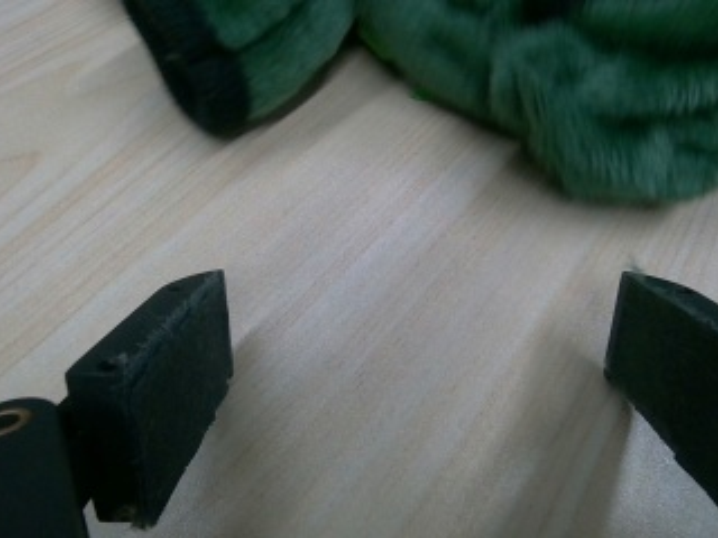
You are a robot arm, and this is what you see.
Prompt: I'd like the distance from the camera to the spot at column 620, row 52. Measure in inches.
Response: 3.9

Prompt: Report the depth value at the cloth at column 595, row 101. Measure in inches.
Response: 4.0

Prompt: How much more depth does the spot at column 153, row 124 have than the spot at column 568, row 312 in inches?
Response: 1.2

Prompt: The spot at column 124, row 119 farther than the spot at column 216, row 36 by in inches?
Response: 1.2

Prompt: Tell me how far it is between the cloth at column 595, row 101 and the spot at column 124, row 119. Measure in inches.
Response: 4.8

